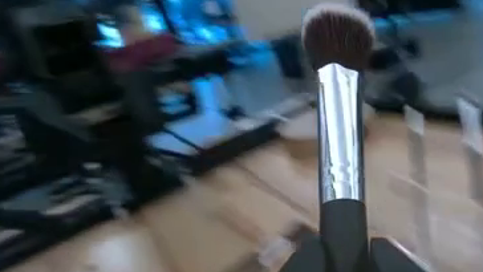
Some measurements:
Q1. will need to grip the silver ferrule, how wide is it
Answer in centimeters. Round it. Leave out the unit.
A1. 1

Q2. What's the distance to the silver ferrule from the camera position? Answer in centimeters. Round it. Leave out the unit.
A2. 11

